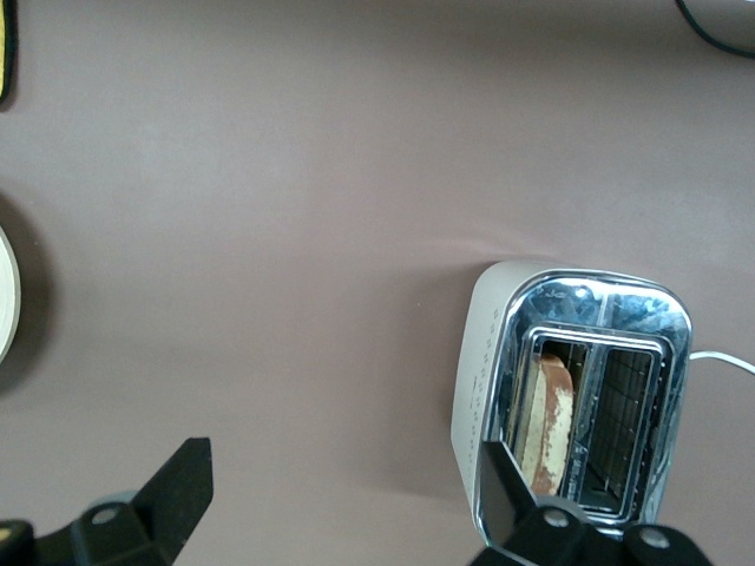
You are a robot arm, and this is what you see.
How far left or right of the fingertips is the toaster @ x=575, y=354?
Answer:
Right by 17.0 cm
How far off is the bread @ x=549, y=401 from the hand's fingertips?
Answer:
22.3 cm
How far must the jaws travel forward to reach the level of the toaster @ x=575, y=354?
Answer:
20.2 cm
